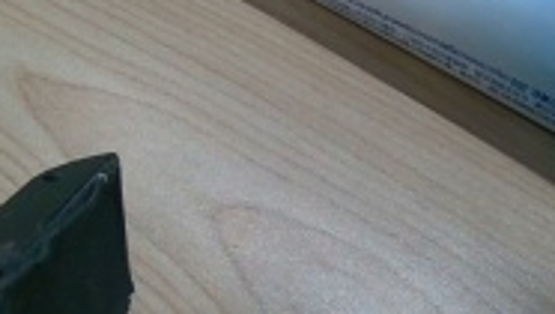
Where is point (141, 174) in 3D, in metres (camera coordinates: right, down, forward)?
(-0.028, 0.004, 0.136)

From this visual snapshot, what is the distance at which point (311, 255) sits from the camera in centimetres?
12.4

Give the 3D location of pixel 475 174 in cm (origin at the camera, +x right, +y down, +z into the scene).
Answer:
(4.1, 0.4, 13.0)

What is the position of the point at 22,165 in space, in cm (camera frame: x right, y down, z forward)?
(-5.3, 0.2, 13.9)

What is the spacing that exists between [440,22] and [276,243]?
0.054 metres

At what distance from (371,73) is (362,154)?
21 mm

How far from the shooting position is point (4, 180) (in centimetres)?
13.8

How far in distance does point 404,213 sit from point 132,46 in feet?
0.243

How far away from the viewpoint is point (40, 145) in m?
0.141

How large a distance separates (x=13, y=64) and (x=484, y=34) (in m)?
0.105

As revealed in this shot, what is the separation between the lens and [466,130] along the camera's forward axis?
0.136 m

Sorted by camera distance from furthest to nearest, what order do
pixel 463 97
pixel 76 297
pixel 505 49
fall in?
pixel 463 97 > pixel 505 49 > pixel 76 297

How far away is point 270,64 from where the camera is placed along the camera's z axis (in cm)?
14.8

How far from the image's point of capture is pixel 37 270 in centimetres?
6.9

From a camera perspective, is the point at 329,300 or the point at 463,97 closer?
the point at 329,300

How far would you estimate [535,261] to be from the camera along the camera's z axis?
0.120m

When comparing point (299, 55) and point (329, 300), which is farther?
point (299, 55)

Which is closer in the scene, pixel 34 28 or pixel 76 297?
pixel 76 297

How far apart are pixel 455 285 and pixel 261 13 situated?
0.078 m

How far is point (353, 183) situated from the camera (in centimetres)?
13.1

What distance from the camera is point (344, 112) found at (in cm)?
14.0

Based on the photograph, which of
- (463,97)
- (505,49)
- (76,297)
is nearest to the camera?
(76,297)
